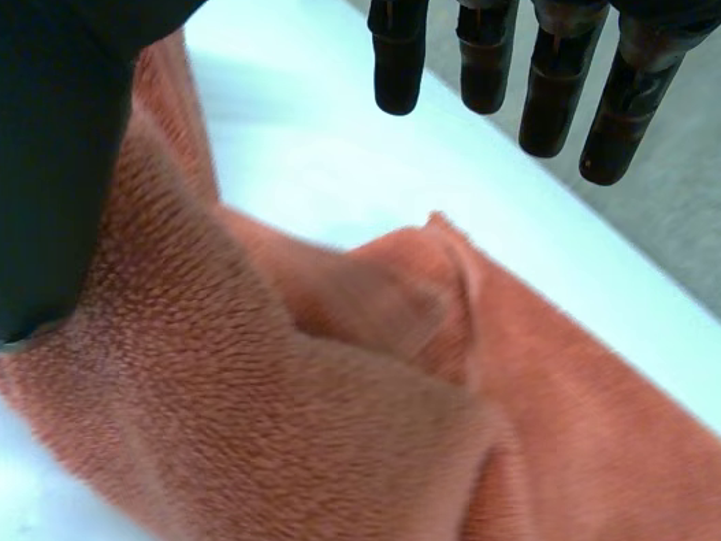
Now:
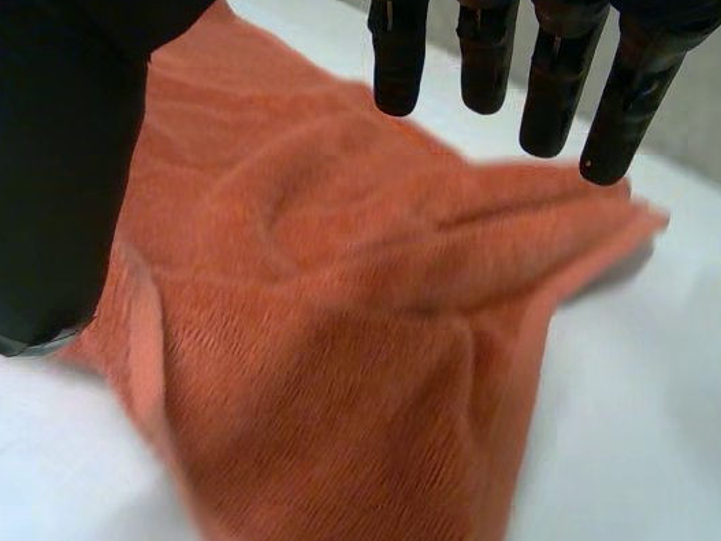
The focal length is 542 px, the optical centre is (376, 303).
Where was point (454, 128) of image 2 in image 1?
[578, 283]
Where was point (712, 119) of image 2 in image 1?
out of view
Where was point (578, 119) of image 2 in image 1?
[692, 294]
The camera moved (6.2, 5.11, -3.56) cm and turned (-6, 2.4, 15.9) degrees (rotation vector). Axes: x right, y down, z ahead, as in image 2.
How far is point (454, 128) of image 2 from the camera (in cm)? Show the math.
Match in image 1: (578, 283)
Lens distortion: small
Without the rotation = (578, 283) rotated by (6, -2.4, -15.9) degrees = (535, 175)
Parallax in x = 535 - 454 = 81 px
Pixels from centre = 535 - 376 = 159 px
Depth = (focal length * move right - pixels from centre * move ahead) / parallax = (542 * 6.2 - 159 * (-3.56)) / 81 = (3360.4 - (-566.04)) / 81 = 3926.44 / 81 = 48.5 cm
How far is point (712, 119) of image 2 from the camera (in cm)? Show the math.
Match in image 1: out of view, so can't triangulate
Estimated depth ≈ 54.9 cm
